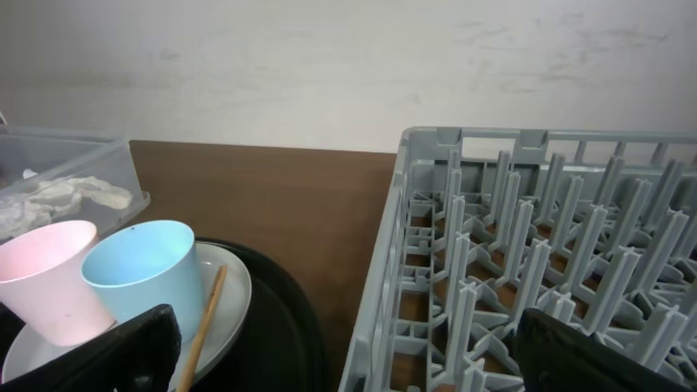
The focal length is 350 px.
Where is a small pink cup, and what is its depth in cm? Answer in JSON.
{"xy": [47, 294], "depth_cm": 24.7}
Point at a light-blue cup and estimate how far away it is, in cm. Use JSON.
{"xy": [148, 284], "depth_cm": 22.8}
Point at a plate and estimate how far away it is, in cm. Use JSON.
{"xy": [33, 352], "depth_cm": 27.7}
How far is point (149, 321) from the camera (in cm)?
8.2
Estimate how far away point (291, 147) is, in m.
0.675
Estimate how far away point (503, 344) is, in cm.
25.7
